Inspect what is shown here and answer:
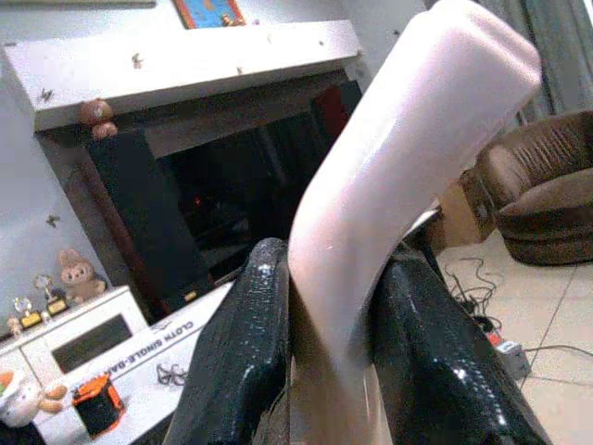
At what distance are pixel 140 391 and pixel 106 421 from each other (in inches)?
4.62

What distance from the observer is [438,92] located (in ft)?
0.219

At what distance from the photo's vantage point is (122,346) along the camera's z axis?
1.051 meters

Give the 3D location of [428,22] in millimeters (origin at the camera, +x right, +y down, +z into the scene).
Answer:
(25, -36, 69)

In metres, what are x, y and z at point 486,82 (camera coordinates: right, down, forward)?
(0.034, -0.024, 0.066)

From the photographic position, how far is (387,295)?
71mm

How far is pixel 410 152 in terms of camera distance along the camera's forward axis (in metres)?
0.068

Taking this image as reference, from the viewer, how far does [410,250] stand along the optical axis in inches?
3.14

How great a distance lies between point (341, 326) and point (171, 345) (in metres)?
1.046

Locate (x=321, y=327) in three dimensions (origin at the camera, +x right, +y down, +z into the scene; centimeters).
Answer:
(0.5, 2.2, 7.6)

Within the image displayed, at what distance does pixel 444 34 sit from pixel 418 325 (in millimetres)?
51

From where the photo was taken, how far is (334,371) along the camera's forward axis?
0.257ft

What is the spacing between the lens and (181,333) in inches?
40.69

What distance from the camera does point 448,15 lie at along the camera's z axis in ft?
0.220

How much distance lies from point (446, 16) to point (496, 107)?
0.061ft

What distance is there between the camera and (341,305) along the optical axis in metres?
0.074

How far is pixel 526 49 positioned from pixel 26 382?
821 mm
